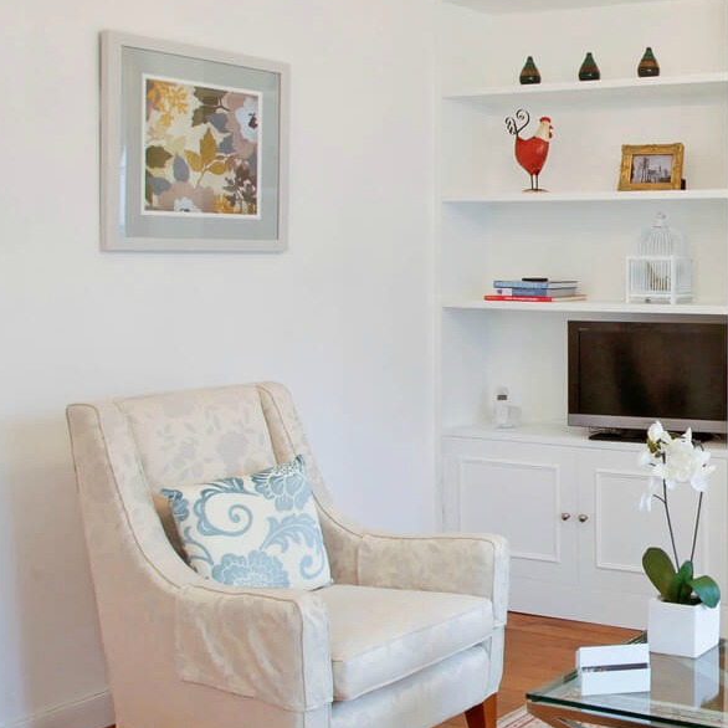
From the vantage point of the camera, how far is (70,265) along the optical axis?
4.03 m

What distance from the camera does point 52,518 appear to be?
4.01m

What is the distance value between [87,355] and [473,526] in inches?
76.9

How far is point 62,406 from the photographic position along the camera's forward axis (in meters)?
4.03

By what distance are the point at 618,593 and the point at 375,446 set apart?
103 centimetres

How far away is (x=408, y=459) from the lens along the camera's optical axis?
5.42 m

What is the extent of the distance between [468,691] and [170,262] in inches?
61.7

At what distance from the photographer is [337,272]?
501 cm

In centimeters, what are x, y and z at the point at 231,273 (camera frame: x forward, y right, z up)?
(457, -41, 28)

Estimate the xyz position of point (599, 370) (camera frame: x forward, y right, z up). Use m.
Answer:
(5.39, 0.89, -0.03)

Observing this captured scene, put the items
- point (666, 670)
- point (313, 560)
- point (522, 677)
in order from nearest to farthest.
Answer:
point (666, 670) < point (313, 560) < point (522, 677)

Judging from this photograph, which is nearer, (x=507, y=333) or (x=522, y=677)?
(x=522, y=677)

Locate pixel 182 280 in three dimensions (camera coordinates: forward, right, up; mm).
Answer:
(4392, -543, 248)

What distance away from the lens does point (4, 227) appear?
12.6 ft

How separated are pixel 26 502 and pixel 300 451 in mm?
757

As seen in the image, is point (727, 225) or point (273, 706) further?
point (727, 225)

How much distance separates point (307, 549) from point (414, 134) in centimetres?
216

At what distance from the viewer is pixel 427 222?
5.51 metres

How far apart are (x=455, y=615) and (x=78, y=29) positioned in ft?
6.22

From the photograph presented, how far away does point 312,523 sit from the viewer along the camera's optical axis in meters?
3.83

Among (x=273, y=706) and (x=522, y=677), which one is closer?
(x=273, y=706)

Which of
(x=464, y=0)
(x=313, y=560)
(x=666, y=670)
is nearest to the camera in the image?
(x=666, y=670)

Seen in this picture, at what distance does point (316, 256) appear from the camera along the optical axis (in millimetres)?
4916
